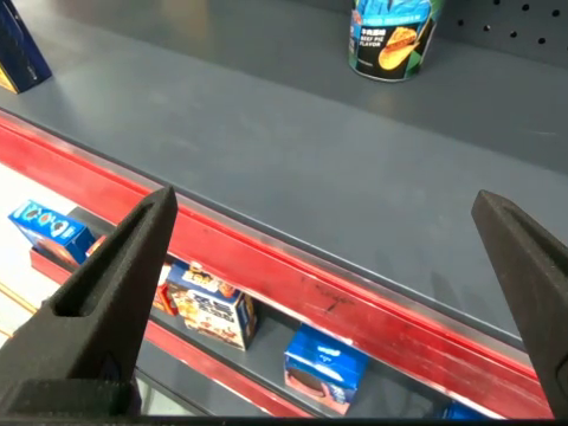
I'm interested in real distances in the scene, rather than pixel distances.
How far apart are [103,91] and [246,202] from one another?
187 millimetres

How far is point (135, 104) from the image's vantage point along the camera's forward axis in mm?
335

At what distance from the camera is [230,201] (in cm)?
26.9

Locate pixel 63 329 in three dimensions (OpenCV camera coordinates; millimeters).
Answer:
(-41, 21, 72)

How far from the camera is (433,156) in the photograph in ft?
0.965

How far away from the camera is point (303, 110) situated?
0.327 meters

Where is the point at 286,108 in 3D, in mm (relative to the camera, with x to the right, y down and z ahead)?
(2, -90, 329)

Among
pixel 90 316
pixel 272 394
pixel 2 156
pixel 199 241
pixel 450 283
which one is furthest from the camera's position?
pixel 272 394

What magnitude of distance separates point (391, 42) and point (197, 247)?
0.760ft

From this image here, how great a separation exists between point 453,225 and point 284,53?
0.784 ft

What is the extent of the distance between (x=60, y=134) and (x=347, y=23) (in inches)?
12.03

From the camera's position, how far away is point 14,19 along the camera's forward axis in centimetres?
31.5

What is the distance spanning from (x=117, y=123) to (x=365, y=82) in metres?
0.219

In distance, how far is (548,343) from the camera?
0.083 metres

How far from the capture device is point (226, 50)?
387mm

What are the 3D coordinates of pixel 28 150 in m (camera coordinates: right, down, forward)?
(-0.217, -0.053, 0.333)

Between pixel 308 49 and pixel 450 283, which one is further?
pixel 308 49

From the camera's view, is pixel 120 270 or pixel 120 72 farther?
pixel 120 72

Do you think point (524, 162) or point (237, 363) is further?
point (237, 363)

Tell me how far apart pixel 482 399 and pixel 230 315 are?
1.119 ft

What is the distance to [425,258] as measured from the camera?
0.797 ft

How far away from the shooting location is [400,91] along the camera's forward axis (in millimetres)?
341

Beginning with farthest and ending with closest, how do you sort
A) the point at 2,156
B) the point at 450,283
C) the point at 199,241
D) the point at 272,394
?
the point at 272,394, the point at 2,156, the point at 199,241, the point at 450,283
